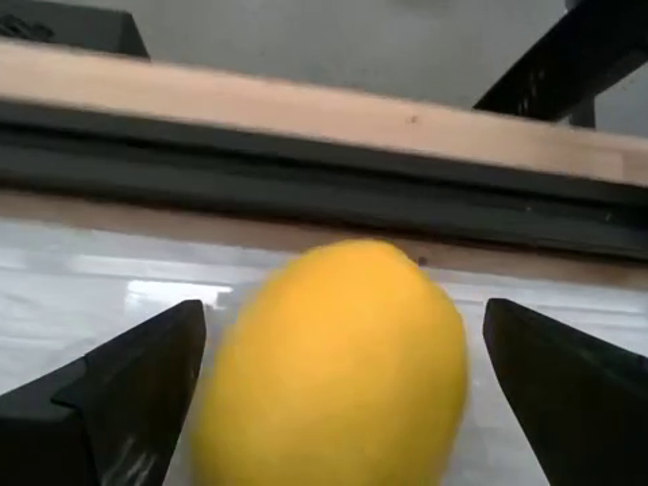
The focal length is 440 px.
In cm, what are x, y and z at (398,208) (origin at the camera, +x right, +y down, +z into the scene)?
(2.2, -1.0, 13.4)

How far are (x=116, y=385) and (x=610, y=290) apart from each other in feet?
0.510

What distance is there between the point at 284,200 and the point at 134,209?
1.92 inches

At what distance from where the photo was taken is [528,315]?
0.310ft

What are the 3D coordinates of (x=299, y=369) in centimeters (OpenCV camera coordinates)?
(-0.5, 2.5, 8.8)

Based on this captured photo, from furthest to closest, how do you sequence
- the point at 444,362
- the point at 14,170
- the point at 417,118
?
the point at 417,118 > the point at 14,170 > the point at 444,362

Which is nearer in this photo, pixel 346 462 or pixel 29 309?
pixel 346 462

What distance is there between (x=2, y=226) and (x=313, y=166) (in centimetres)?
9.8

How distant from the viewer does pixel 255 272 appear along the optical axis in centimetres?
13.7

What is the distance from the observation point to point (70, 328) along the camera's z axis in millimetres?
127

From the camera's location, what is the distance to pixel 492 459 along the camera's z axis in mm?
136

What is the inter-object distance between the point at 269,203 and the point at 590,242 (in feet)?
0.316

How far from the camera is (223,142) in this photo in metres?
0.128

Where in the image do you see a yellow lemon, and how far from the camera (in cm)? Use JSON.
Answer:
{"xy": [332, 365], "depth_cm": 8.8}

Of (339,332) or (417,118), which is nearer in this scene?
(339,332)

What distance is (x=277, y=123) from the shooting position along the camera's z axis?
0.477 feet

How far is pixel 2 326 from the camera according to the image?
124 millimetres

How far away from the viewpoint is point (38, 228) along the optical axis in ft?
0.427
